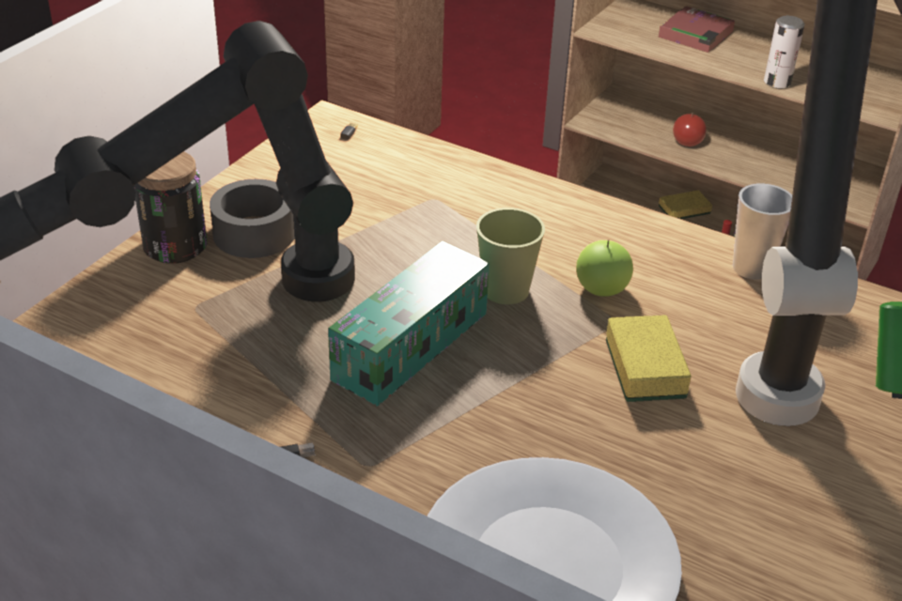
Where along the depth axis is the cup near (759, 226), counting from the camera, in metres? About 1.41 meters
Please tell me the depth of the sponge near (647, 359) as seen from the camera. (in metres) About 1.30 meters
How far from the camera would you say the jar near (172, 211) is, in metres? About 1.41 meters
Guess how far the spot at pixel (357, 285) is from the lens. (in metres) About 1.44 meters
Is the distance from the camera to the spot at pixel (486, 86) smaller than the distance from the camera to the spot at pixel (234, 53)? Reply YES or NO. NO
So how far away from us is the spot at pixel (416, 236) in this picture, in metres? About 1.52 meters
